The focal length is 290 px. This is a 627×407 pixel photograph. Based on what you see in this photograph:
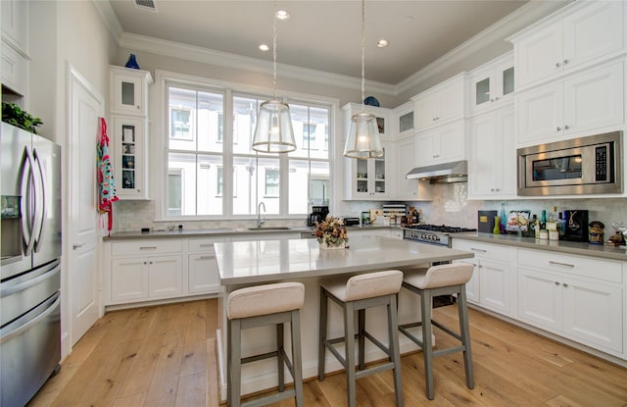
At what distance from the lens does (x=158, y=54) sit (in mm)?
3844

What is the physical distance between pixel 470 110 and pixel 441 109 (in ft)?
1.36

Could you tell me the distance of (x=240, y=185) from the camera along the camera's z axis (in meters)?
4.34

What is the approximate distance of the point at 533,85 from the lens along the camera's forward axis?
110 inches

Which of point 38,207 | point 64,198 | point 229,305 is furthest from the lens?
point 64,198

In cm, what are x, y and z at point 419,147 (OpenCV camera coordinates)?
(161, -85, 435)

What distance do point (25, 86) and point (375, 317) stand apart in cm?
322

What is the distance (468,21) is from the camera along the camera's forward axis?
336 cm

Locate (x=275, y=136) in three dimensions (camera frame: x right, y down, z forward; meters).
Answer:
(-0.28, -0.49, 2.11)

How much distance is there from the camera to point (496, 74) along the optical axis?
3299 millimetres

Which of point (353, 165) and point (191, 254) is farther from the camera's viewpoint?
point (353, 165)

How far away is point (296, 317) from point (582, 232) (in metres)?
2.83

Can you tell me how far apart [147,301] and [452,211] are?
419 centimetres

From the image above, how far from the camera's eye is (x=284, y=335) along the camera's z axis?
1.96 metres

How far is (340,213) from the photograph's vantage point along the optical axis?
189 inches

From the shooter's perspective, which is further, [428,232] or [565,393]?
[428,232]

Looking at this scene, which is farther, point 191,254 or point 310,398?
point 191,254

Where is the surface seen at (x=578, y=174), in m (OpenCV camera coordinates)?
(2.32, -0.26, 2.50)

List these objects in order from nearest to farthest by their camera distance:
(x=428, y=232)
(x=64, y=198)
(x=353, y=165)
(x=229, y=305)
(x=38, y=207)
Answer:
(x=229, y=305), (x=38, y=207), (x=64, y=198), (x=428, y=232), (x=353, y=165)

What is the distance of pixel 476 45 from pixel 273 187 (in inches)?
134

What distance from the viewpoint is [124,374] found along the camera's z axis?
2.10 m

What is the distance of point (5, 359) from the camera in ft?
4.97

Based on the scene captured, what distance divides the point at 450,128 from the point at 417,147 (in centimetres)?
65
